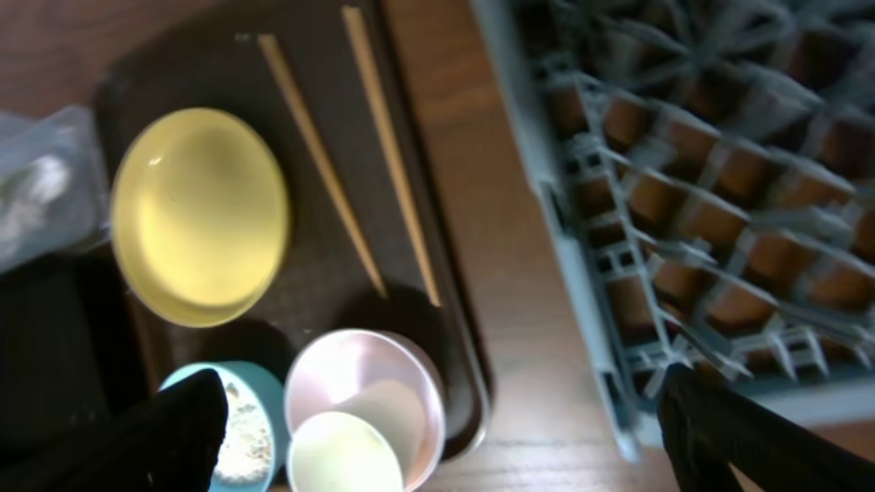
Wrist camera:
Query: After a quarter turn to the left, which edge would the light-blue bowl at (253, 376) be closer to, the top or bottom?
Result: bottom
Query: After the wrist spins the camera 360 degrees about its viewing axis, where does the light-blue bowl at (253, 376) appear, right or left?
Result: left
